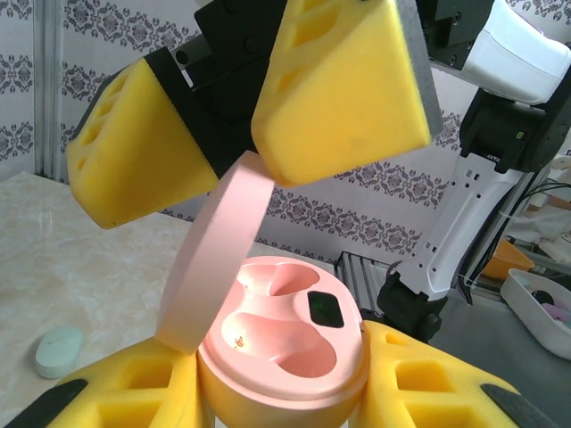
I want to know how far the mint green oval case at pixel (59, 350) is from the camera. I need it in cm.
Approximately 38.8 centimetres.
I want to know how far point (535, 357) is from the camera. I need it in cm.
Approximately 67.8 centimetres.
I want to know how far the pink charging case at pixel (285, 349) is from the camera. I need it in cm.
Approximately 8.4 centimetres.
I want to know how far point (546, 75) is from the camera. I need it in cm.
Approximately 32.9 centimetres.
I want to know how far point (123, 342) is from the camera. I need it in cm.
Approximately 45.1 centimetres.
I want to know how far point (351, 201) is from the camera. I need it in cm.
Approximately 79.6 centimetres.
